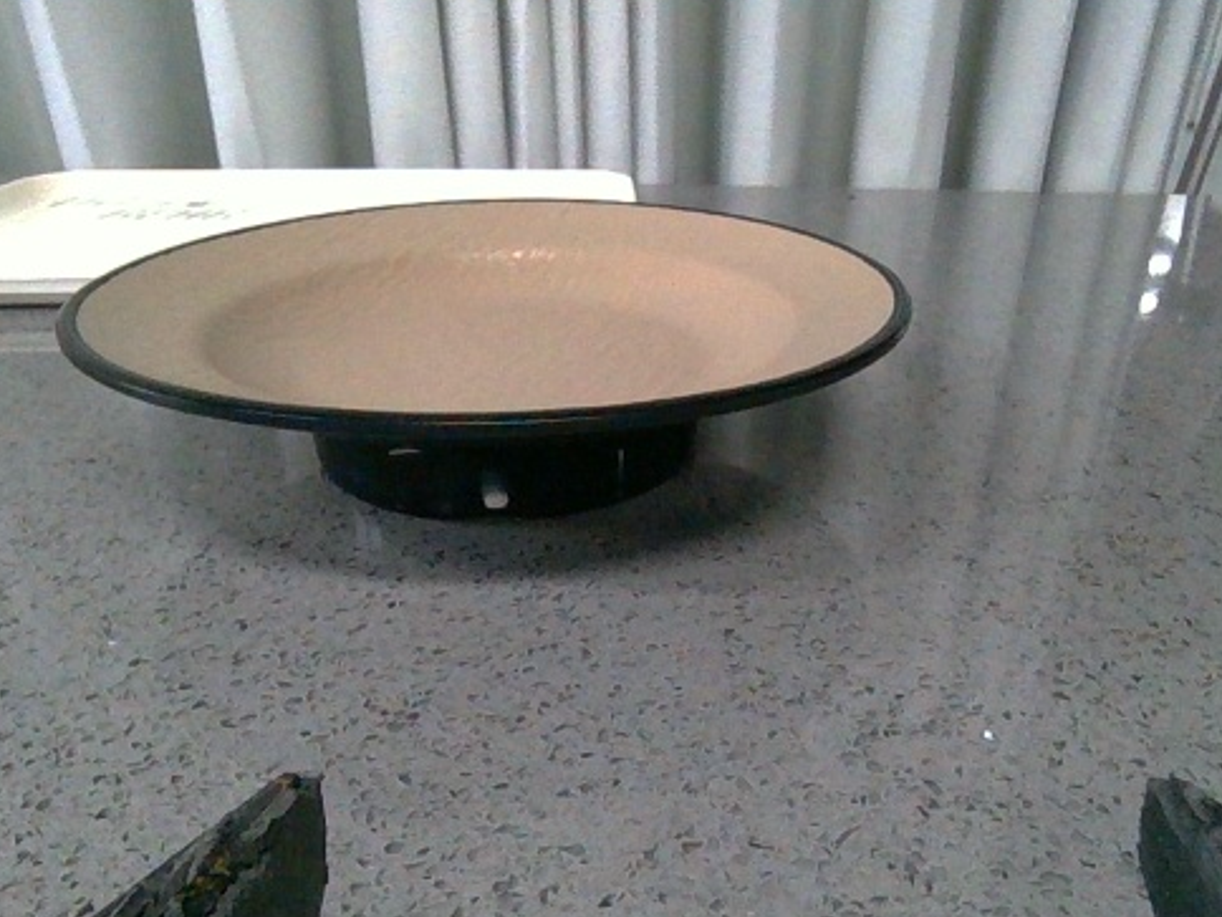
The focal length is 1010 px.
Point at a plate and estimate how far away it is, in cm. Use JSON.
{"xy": [491, 317], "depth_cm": 34.3}
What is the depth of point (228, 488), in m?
0.28
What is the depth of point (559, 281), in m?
0.35
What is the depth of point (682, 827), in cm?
16.5
